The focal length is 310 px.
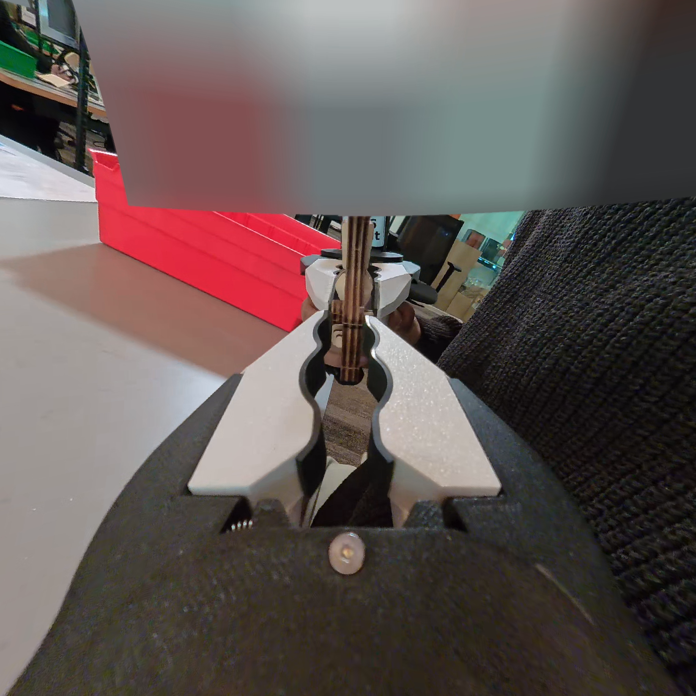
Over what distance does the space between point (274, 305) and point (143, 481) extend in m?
0.327

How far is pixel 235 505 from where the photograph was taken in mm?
61

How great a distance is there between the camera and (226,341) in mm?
325

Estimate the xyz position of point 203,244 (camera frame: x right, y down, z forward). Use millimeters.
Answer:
(-169, -121, 358)

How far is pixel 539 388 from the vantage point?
0.472ft

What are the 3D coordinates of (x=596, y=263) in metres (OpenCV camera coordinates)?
(0.115, -0.039, 0.139)

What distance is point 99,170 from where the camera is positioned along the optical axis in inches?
13.42

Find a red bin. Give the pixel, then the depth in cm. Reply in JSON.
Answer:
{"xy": [209, 249], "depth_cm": 36.0}

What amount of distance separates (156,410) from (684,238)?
0.295 m

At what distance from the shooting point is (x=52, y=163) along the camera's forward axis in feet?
1.835

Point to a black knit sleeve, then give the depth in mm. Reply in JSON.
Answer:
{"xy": [599, 336], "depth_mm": 121}

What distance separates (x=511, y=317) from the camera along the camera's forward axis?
189 mm

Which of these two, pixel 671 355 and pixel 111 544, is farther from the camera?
pixel 671 355

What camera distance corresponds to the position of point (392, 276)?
0.186m

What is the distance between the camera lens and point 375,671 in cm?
3.9

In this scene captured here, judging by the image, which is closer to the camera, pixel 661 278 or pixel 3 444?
pixel 661 278

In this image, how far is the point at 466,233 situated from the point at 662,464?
5.520 m

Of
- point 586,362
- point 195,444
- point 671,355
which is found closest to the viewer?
point 195,444

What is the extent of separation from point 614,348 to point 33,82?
2.756 meters

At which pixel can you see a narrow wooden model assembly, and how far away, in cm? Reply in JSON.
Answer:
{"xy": [355, 257], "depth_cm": 13.5}

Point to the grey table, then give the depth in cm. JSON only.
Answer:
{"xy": [67, 375], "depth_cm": 21.4}
